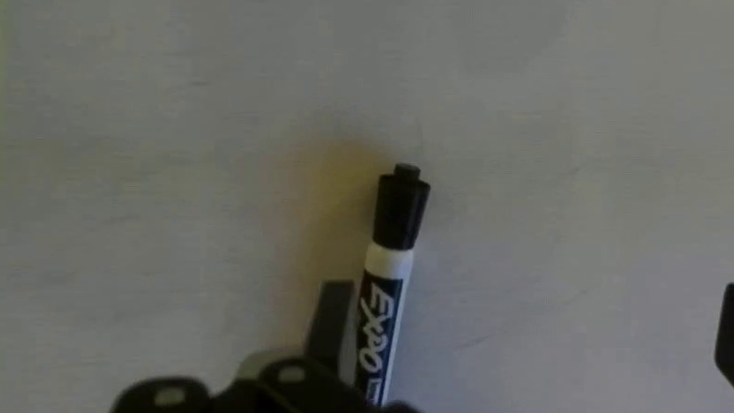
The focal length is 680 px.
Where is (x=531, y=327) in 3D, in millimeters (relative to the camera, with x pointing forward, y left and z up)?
(272, -67, -49)

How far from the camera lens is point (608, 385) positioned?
0.282 meters

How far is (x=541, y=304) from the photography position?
269 millimetres

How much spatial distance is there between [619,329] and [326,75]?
0.155 meters

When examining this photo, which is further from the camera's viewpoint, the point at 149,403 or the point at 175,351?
the point at 175,351

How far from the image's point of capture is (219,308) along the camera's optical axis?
265 mm

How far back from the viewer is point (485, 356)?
0.904ft

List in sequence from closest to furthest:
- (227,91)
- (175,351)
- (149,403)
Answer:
1. (149,403)
2. (227,91)
3. (175,351)

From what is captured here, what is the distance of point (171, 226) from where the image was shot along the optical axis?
0.254 meters

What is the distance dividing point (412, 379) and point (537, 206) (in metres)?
0.088

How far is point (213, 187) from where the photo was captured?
25.0cm

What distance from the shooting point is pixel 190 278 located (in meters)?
0.261

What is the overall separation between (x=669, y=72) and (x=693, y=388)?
0.137m

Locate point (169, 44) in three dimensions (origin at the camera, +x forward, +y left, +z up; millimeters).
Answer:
(235, 66, 55)

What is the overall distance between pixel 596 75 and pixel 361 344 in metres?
0.134

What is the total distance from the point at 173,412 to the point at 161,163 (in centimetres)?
15.5

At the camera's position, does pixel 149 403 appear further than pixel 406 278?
No

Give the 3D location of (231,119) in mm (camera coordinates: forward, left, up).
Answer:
(243, 47, 30)

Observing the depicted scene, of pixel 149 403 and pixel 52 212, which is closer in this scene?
pixel 149 403

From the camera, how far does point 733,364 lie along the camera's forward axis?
0.148m

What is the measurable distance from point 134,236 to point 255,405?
158mm

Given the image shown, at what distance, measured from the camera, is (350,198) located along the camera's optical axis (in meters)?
0.253

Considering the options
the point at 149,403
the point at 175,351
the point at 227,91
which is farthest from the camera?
the point at 175,351
